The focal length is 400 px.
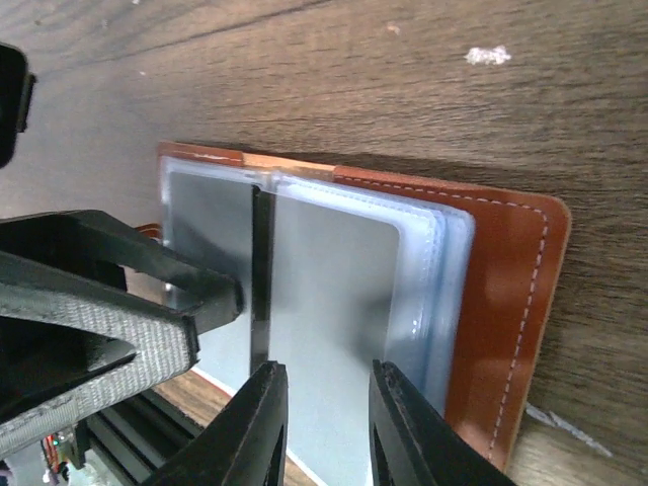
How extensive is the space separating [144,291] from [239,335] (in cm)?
9.2

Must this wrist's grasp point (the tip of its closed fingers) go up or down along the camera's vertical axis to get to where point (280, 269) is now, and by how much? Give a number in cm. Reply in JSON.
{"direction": "up", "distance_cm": 2.6}

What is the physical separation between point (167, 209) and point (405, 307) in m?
0.113

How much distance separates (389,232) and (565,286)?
0.039 metres

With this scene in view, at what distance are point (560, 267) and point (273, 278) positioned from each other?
79 millimetres

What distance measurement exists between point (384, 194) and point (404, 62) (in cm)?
3.4

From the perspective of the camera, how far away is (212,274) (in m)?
0.142

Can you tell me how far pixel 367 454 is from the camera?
0.108 metres

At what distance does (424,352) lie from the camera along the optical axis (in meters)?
0.092

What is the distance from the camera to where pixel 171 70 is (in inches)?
6.39

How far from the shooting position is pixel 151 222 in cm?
19.5

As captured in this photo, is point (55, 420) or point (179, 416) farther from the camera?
point (179, 416)

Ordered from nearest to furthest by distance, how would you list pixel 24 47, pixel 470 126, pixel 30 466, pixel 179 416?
pixel 470 126, pixel 179 416, pixel 24 47, pixel 30 466

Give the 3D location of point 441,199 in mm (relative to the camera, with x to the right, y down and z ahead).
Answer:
(28, -10, 93)

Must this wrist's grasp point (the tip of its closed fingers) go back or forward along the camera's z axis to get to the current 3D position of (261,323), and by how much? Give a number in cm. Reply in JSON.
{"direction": "forward", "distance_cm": 4.0}

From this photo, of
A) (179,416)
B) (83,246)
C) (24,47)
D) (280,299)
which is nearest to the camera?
(280,299)

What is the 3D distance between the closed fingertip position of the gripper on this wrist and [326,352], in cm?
2.0

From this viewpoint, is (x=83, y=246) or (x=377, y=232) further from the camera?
(x=83, y=246)

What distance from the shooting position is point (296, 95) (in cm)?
12.3

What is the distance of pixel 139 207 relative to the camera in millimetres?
201

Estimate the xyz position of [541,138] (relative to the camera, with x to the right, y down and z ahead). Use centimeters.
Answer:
(4.6, -2.2, 8.2)

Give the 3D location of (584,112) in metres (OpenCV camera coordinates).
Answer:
(0.052, -0.026, 0.077)

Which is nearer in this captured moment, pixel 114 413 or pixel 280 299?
pixel 280 299

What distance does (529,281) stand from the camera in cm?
8.4

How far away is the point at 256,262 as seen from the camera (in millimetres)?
131

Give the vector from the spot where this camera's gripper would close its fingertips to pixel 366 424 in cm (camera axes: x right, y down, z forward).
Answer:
(1.0, 1.5, 1.2)

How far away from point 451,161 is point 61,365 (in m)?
0.153
